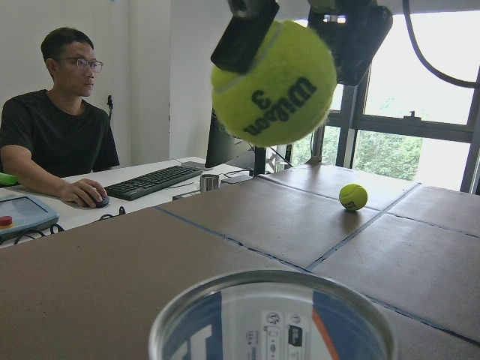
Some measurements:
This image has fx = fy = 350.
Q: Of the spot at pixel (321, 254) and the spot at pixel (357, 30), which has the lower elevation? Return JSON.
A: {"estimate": "spot at pixel (321, 254)"}
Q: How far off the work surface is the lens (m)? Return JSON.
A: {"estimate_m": 0.285}
